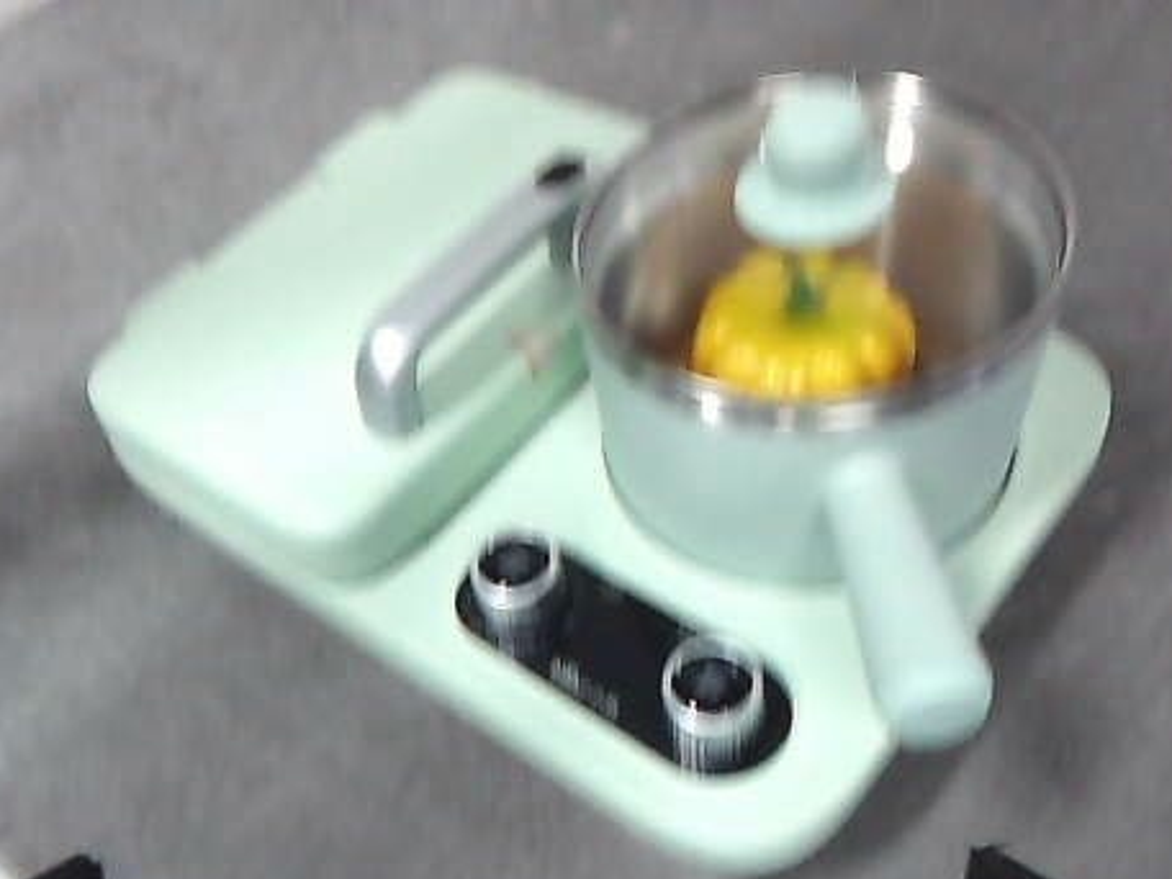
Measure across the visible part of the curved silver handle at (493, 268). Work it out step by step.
Actual span ≈ 12.7 cm
Edge pixels: (363, 410), (582, 171)
Span in pixels = √((582 − 363)² + (410 − 171)²) = 324 px
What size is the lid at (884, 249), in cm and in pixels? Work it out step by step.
Actual span ≈ 15.6 cm
Edge pixels: (576, 257), (1070, 245)
Span in pixels = √((1070 − 576)² + (257 − 245)²) = 494 px
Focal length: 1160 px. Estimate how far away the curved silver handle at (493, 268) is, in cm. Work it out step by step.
Depth = focal length × actual span ÷ span in pixels = 1160 × 12.7 ÷ 324 = 45.5 cm
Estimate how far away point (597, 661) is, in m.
0.404
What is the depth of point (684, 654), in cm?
38.2
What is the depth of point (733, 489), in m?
0.378
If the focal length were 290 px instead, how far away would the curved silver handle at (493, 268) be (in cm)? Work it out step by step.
Depth = focal length × actual span ÷ span in pixels = 290 × 12.7 ÷ 324 = 11.4 cm
